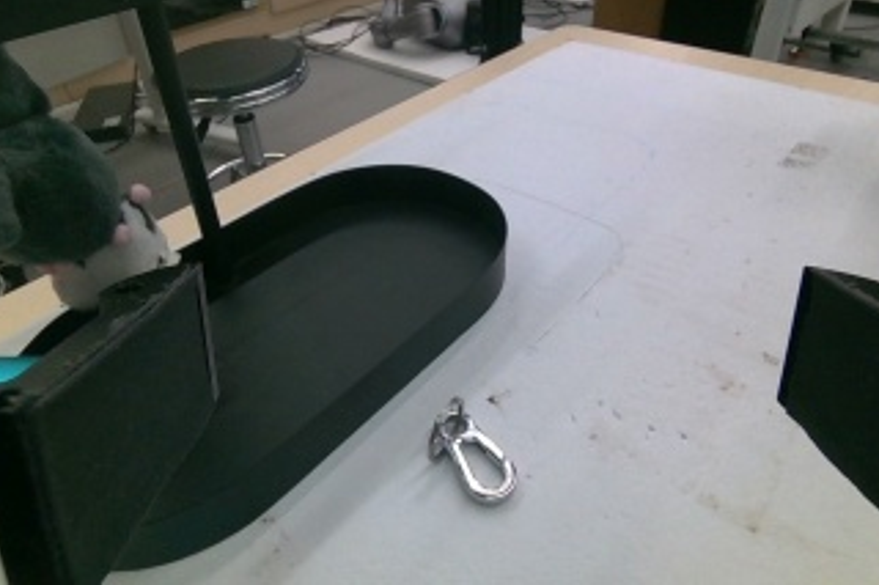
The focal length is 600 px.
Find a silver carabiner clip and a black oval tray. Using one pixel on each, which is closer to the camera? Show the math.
Silver carabiner clip: at (454, 435), depth ≈ 27.2 cm
Black oval tray: at (361, 276), depth ≈ 37.0 cm
Comparison: 27.2 < 37.0
Answer: silver carabiner clip
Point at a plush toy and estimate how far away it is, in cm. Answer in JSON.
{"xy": [15, 185], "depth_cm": 22.6}
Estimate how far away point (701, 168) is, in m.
0.458
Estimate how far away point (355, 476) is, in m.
0.261
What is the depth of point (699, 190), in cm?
43.5
